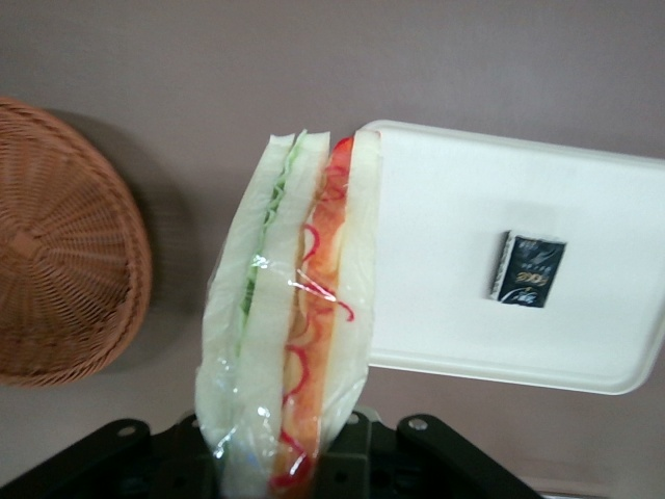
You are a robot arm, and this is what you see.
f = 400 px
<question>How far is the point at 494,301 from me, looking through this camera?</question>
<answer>It's 17.8 inches away.</answer>
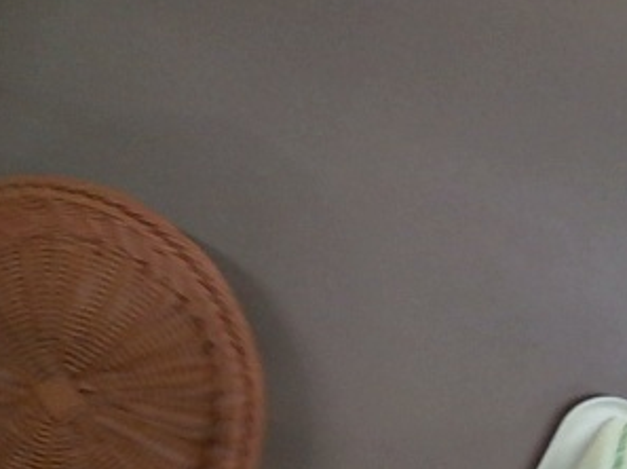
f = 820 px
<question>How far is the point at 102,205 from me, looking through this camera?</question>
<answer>It's 21.1 inches away.</answer>
